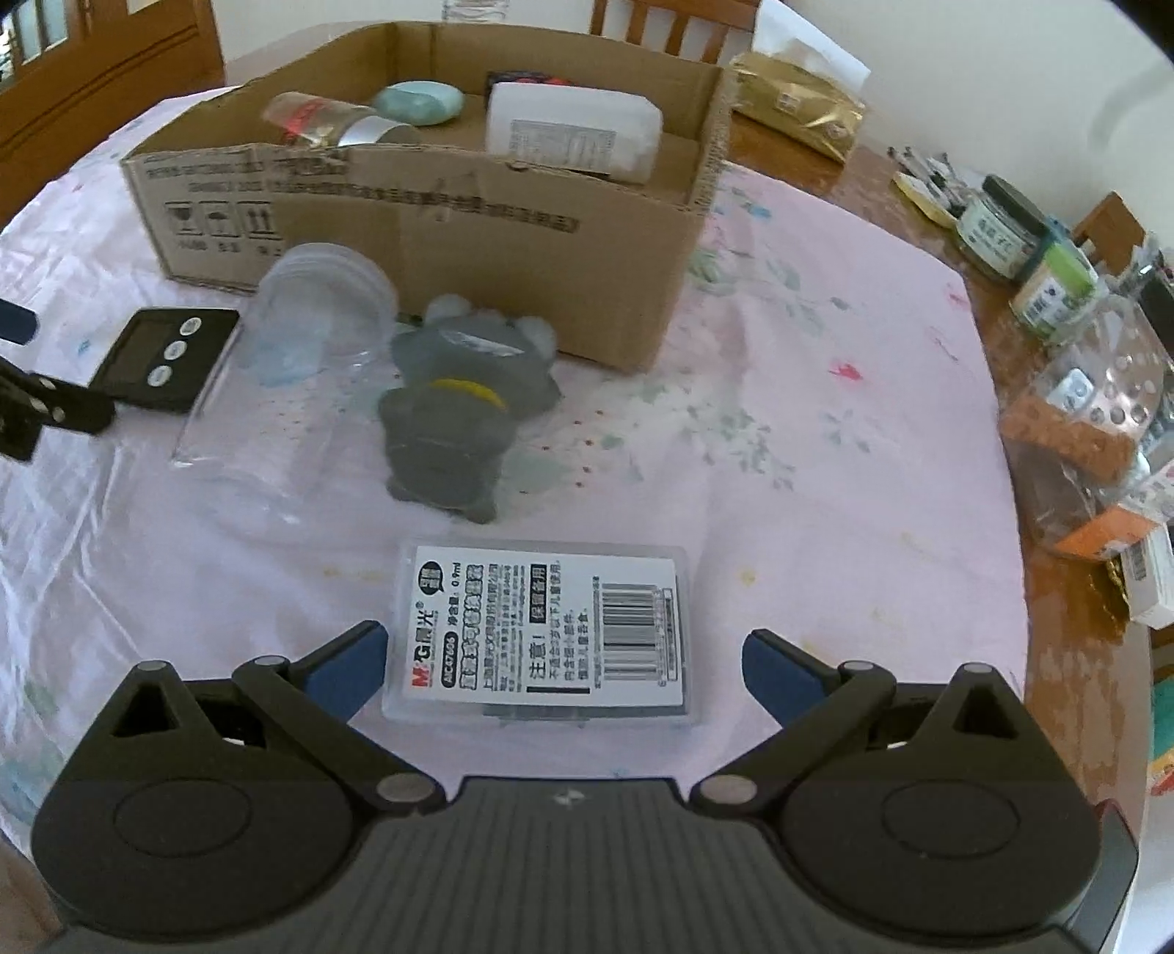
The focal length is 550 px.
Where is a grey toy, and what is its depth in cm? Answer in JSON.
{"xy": [463, 397], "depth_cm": 15.0}
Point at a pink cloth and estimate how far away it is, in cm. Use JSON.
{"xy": [808, 441], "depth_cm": 20.4}
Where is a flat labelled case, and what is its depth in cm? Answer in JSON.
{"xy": [544, 632], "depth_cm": 15.6}
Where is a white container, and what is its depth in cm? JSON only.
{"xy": [573, 136], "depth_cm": 21.4}
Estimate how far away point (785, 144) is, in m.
0.371
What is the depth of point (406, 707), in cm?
14.0
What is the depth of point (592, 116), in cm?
21.2
